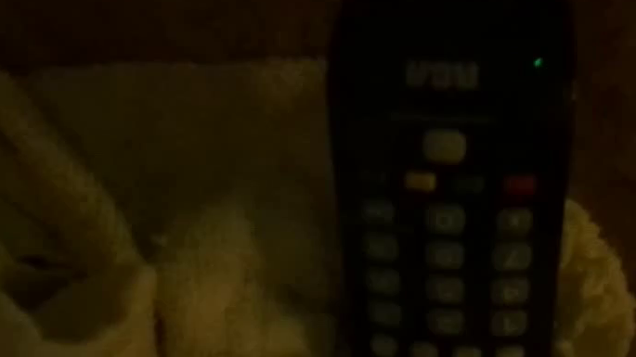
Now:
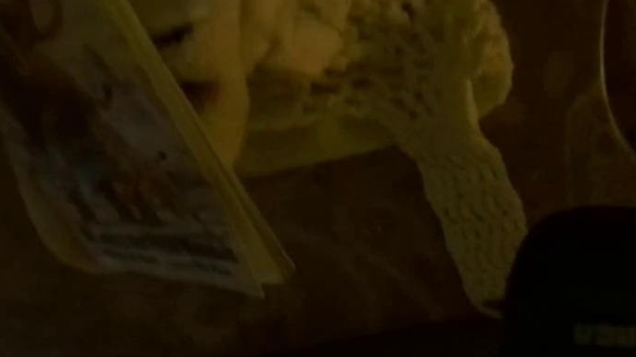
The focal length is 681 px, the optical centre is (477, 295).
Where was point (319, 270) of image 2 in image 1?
out of view
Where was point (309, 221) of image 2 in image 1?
out of view
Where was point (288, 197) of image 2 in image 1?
out of view
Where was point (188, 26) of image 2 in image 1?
out of view
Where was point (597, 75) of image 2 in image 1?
out of view
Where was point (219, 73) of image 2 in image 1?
out of view
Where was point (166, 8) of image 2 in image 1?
out of view
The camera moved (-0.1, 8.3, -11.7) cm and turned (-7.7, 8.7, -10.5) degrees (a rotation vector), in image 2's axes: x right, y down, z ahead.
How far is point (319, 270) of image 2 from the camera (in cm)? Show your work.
In image 1: out of view, so can't triangulate
Depth by eye ≈ 38.4 cm
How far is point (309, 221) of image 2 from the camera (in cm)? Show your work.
In image 1: out of view, so can't triangulate
Depth by eye ≈ 36.7 cm
